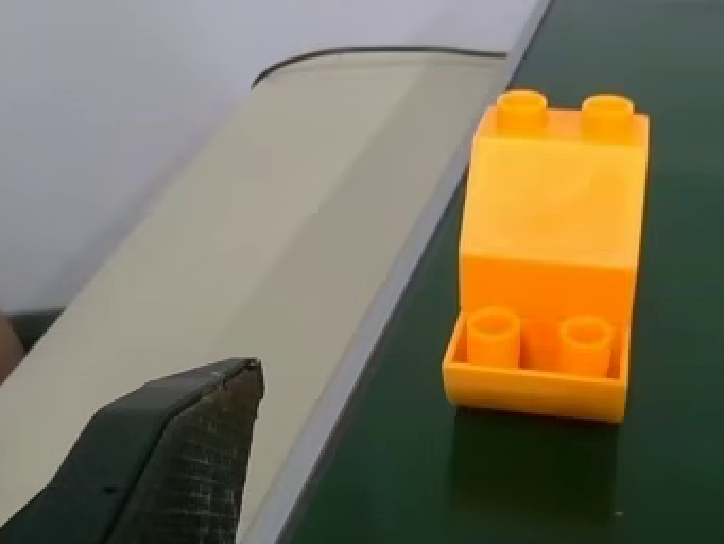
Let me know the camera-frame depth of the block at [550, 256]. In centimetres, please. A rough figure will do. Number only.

14

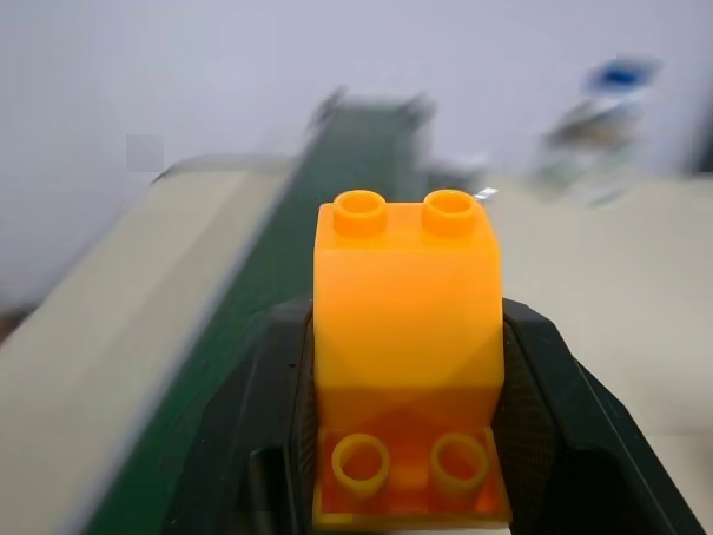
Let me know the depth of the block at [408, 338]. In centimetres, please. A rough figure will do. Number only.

8

